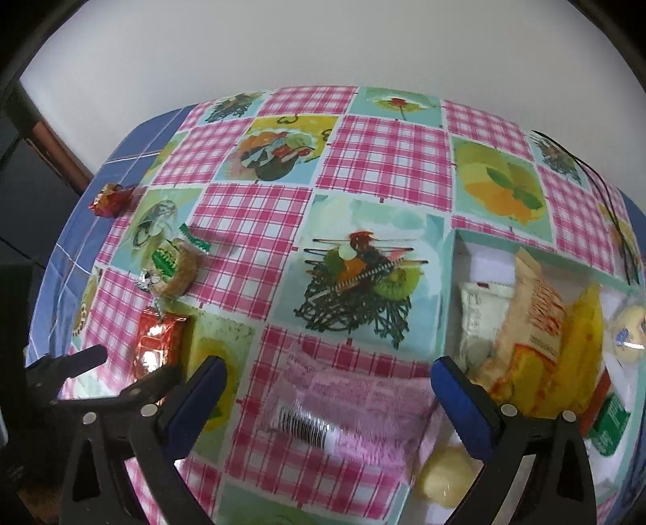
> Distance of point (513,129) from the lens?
218 mm
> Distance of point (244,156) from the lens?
241 mm
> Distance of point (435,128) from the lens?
225 mm
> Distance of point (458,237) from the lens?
157 mm
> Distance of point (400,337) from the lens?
160 mm
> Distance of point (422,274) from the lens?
174 mm
